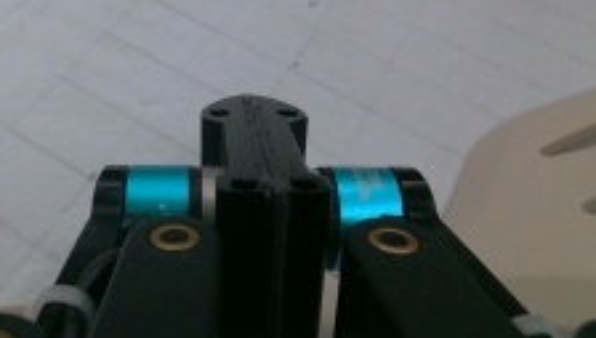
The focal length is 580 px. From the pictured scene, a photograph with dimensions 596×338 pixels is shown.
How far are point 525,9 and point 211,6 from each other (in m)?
0.103

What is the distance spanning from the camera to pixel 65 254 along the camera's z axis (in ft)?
0.381

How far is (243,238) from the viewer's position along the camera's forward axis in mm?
73

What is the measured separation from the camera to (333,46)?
16.8cm

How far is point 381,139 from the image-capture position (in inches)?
6.06

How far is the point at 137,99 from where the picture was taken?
0.461 ft

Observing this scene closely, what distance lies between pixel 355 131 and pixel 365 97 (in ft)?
0.041

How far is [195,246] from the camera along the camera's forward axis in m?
0.064

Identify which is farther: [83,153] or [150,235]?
[83,153]

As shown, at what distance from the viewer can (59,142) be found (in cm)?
12.9

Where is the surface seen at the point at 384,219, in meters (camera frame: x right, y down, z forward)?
(0.010, 0.006, 0.073)

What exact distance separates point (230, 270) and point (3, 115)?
0.281 ft

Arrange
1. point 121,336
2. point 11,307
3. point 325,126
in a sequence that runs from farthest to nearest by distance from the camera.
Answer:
point 325,126 → point 11,307 → point 121,336

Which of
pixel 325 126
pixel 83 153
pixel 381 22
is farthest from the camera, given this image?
pixel 381 22

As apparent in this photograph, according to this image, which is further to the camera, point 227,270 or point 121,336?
point 227,270

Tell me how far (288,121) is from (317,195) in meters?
0.019

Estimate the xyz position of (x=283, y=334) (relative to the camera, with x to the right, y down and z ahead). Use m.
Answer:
(-0.002, 0.021, 0.078)

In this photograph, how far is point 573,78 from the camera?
7.29 inches

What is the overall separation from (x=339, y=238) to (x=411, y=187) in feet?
0.038

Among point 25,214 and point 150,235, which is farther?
point 25,214

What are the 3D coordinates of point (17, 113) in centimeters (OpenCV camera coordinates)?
(-6.8, -1.3, 13.0)

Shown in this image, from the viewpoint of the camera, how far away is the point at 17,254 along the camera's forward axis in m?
0.113
